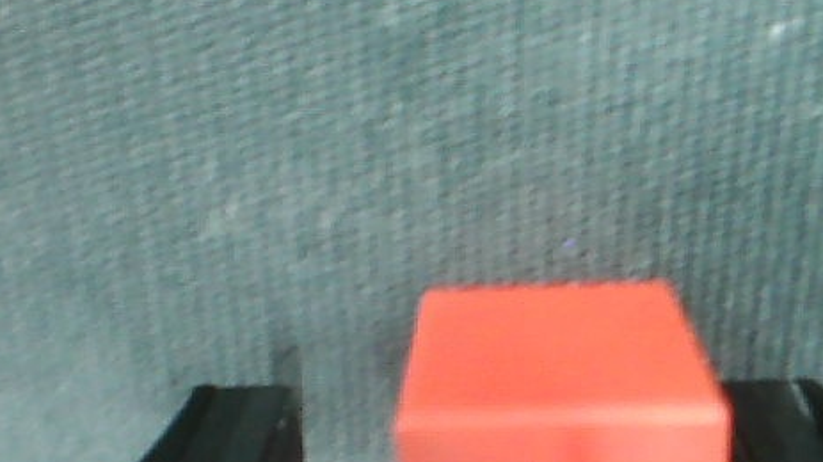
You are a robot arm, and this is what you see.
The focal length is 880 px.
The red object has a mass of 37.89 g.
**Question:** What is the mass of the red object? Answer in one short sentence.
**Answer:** The red object has a mass of 37.89 g.

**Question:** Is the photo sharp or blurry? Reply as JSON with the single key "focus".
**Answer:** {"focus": "blurry"}

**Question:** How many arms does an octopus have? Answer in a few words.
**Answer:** Eight arms

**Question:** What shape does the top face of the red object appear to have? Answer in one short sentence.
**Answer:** Its top face looks like a four-sided shape that is narrower at the far edge.

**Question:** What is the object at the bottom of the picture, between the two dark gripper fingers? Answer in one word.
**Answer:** Block

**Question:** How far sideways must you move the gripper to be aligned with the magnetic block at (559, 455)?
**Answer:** 6 millimetres right

